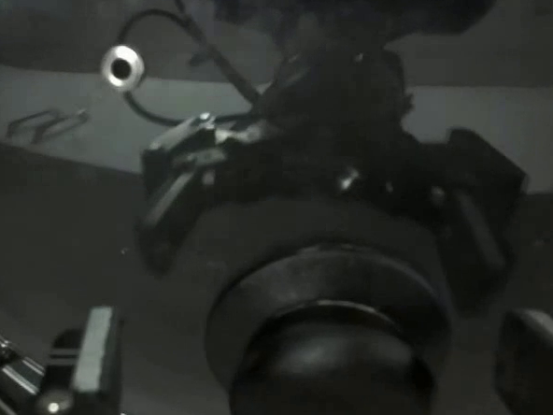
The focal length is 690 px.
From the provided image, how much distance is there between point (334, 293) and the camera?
15.3cm

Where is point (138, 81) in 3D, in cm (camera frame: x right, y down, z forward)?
(-3.1, -2.9, 15.5)

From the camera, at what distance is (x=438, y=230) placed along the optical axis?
0.170 meters

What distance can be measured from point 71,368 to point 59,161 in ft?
0.187

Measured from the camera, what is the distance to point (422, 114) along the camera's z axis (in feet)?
0.532

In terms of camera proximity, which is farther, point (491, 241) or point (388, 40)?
point (491, 241)

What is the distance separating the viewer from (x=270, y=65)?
15.4 cm

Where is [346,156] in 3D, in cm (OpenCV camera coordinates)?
(1.5, -1.1, 16.0)

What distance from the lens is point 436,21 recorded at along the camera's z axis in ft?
0.516

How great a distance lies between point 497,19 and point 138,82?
0.079 metres

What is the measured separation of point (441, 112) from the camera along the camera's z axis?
163 mm

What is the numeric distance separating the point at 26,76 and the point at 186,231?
0.171 ft

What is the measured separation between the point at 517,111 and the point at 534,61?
11mm

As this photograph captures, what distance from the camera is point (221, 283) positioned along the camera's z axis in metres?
0.167

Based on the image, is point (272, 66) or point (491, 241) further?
point (491, 241)

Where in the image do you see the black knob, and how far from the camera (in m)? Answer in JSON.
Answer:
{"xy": [333, 399], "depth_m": 0.144}

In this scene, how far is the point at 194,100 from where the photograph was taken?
0.512 ft
